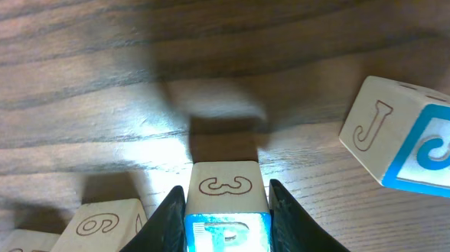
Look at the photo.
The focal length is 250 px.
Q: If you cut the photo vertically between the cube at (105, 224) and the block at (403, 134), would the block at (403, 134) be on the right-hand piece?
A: yes
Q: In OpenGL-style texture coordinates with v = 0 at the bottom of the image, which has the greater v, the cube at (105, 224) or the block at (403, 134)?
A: the block
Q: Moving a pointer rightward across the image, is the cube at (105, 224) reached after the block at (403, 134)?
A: no
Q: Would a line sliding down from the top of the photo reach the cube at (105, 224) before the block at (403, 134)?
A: no
